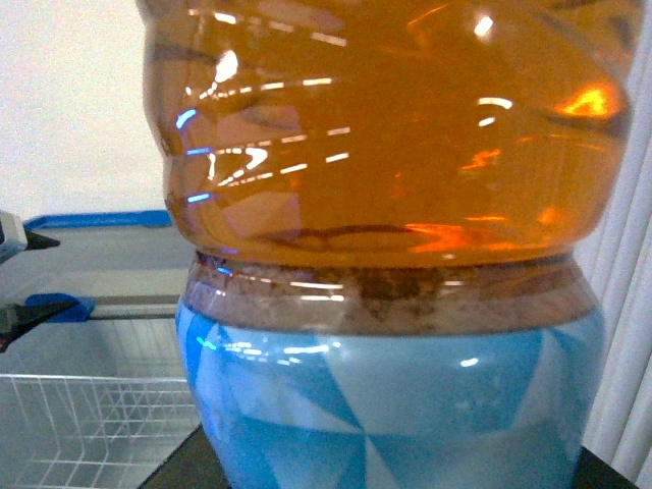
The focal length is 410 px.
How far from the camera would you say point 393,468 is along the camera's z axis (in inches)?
2.76

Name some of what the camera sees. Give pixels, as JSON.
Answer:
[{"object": "drink bottle", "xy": [376, 153]}]

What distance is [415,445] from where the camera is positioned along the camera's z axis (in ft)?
0.233

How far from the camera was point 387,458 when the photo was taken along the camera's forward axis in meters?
0.071

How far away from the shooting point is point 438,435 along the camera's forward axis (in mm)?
71

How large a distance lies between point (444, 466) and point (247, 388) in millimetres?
40

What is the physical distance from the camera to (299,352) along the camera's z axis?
86 millimetres

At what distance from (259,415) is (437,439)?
34 millimetres

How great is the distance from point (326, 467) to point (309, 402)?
0.011 metres

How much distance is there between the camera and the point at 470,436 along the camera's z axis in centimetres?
7.2

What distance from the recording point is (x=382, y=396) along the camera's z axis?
75mm

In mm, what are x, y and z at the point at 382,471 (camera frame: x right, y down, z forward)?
(10, 39, 70)

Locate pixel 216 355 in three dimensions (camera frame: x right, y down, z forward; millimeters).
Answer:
(-27, 26, 100)

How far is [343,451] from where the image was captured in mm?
72

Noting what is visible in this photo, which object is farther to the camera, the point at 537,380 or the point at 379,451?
the point at 537,380

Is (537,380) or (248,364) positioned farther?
(537,380)
